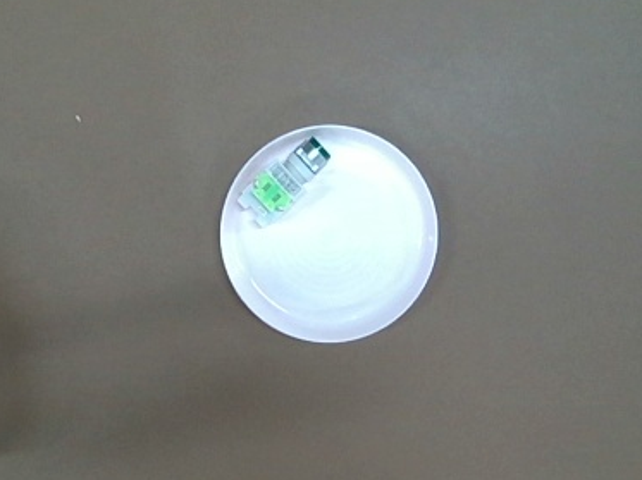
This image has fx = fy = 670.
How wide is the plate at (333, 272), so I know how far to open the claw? 184 millimeters
